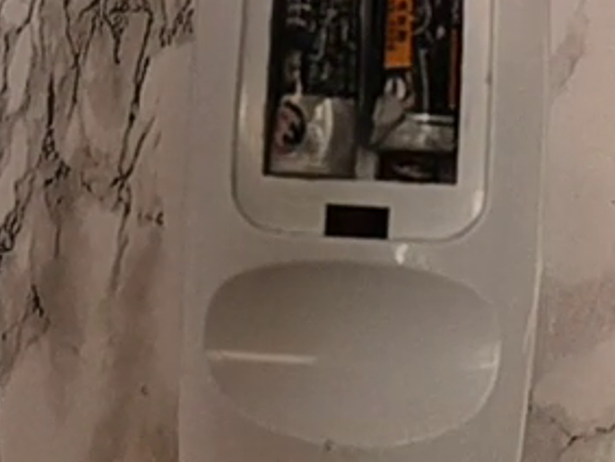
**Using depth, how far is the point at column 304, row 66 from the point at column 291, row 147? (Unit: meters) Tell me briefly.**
I get 0.009m.

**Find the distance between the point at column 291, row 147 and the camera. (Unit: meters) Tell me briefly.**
The depth is 0.080m.

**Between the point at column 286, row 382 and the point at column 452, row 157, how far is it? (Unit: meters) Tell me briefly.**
My estimate is 0.031m.

